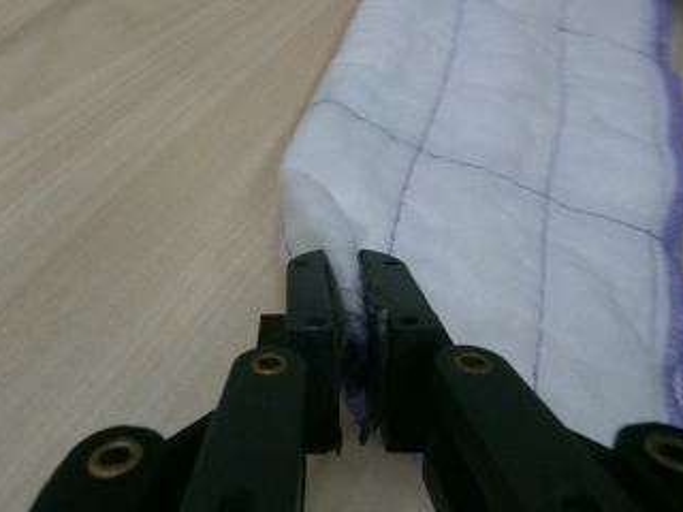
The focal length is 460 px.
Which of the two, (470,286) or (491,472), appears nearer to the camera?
(491,472)

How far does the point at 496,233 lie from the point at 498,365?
76 millimetres

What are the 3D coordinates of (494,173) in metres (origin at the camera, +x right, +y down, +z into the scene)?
(0.051, -0.027, 0.159)

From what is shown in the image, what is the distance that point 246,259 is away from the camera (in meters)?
0.13

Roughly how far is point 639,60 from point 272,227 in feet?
0.60

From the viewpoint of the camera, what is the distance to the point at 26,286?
0.385 ft

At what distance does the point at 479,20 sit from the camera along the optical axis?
0.20 meters

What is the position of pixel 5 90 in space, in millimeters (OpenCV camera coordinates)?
(-114, -56, 148)

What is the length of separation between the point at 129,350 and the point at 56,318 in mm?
21

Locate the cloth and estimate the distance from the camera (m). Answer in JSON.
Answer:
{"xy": [491, 182], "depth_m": 0.155}

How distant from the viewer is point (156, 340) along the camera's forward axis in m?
0.12

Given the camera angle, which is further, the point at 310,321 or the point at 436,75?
the point at 436,75

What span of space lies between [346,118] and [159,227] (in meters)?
0.07

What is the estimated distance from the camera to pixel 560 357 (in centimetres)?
11.5

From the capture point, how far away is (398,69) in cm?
17.8

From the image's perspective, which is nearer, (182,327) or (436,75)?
(182,327)

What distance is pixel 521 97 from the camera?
18.4 centimetres

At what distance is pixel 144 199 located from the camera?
0.14m
